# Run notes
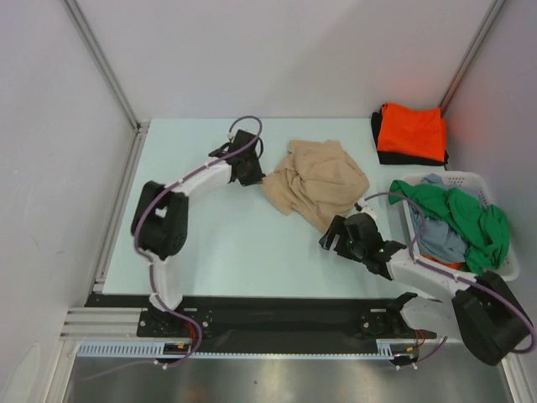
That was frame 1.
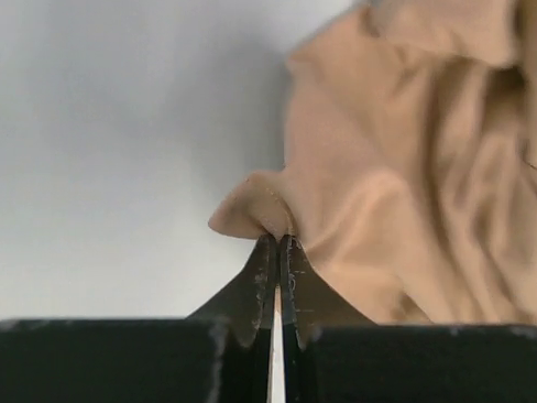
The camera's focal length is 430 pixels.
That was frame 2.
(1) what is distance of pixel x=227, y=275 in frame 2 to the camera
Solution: roughly 21.7 centimeters
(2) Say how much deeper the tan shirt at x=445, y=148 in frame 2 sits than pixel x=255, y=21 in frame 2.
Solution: roughly 3.2 centimeters
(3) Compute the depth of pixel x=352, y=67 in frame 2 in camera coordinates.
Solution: roughly 19.2 centimeters
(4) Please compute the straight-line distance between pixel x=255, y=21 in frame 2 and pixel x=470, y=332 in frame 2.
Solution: roughly 17.1 centimeters
